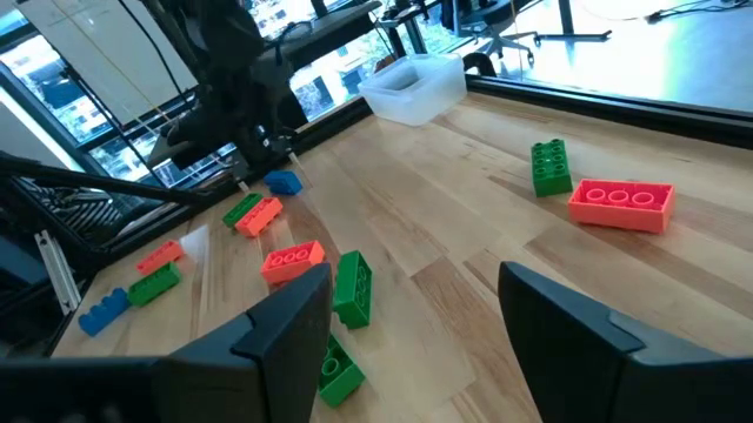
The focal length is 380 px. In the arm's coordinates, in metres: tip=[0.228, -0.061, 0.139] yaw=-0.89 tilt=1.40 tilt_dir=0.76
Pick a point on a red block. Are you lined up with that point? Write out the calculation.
Red block: at (288, 262)
Spot straight below the gripper: below the image
Offset right in the image ≈ -0.174 m
Offset up in the image ≈ 0.232 m
Image right, in the arm's axes = (cos(yaw), sin(yaw)) = (cos(-0.89), sin(-0.89)) = (0.629, -0.777)
Image up, in the arm's axes = (-sin(yaw), cos(yaw)) = (0.777, 0.629)
Move = offset right * image right + offset up * image up = -0.174 * (0.629, -0.777) + 0.232 * (0.777, 0.629) = (0.071, 0.281) m
New position = tip + move = (0.228, -0.061) + (0.071, 0.281) = (0.299, 0.220) m
Distance to move = sqrt(0.071^2 + 0.281^2) = 0.290 m
Lined up (within 0.02 m)? 0.290 >= 0.02, so no
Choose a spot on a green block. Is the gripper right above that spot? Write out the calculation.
Green block: at (553, 182)
Spot straight below the gripper: below the image
Offset right in the image ≈ 0.098 m
Offset up in the image ≈ 0.227 m
Image right, in the arm's axes = (cos(yaw), sin(yaw)) = (cos(-0.89), sin(-0.89)) = (0.629, -0.777)
Image up, in the arm's axes = (-sin(yaw), cos(yaw)) = (0.777, 0.629)
Move = offset right * image right + offset up * image up = 0.098 * (0.629, -0.777) + 0.227 * (0.777, 0.629) = (0.238, 0.067) m
New position = tip + move = (0.228, -0.061) + (0.238, 0.067) = (0.466, 0.006) m
Distance to move = sqrt(0.238^2 + 0.067^2) = 0.247 m
Lined up (within 0.02 m)? 0.247 >= 0.02, so no
